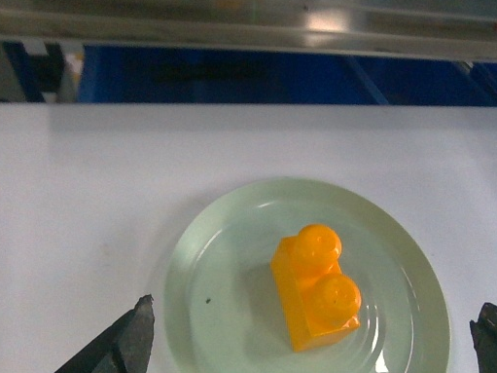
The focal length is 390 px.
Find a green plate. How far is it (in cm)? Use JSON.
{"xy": [237, 353], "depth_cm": 23.2}
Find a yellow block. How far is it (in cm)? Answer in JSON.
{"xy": [315, 285], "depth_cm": 21.5}
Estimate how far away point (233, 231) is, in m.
0.273
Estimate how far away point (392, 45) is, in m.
0.307
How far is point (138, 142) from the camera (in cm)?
31.1
